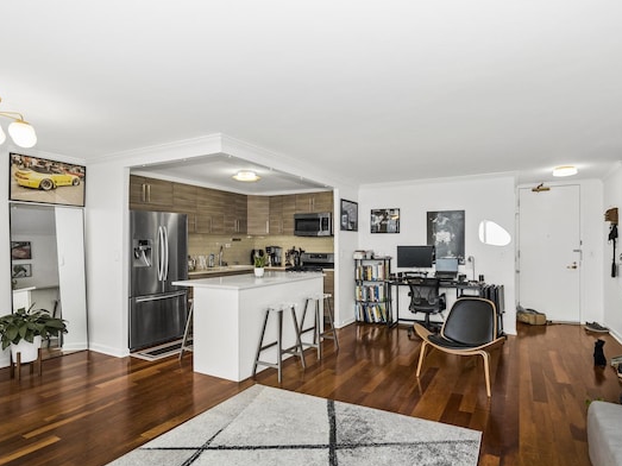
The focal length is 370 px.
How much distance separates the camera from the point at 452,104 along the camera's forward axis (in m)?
2.83

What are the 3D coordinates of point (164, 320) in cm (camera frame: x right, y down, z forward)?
(-199, 120, 520)

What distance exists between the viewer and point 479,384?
352 cm

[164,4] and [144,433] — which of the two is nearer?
[164,4]

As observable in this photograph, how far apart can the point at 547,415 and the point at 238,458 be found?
7.85ft

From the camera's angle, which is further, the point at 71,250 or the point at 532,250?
the point at 532,250

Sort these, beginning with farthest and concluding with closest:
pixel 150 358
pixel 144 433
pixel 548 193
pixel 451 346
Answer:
pixel 548 193 > pixel 150 358 > pixel 451 346 > pixel 144 433

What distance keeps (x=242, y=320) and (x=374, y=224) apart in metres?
3.59

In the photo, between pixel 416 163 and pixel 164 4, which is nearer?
pixel 164 4

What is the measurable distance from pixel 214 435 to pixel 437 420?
5.50 feet

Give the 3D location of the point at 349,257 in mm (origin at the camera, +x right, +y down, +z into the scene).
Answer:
(664, 421, 6348)

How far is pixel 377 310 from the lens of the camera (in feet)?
20.6

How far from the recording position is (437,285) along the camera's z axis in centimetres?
540

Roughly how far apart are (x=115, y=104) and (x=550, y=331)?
636 centimetres

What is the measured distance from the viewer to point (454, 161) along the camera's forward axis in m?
4.77

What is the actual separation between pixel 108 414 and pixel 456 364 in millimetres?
3456

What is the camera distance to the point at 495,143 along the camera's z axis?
391 centimetres

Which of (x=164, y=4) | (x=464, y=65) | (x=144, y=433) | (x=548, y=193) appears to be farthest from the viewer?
(x=548, y=193)

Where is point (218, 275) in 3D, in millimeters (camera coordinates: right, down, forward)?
(-1592, 735, 6535)

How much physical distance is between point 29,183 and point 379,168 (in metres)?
4.32

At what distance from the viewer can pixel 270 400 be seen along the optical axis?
327 centimetres

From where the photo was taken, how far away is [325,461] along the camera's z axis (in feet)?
7.64

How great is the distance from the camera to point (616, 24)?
1.76 metres
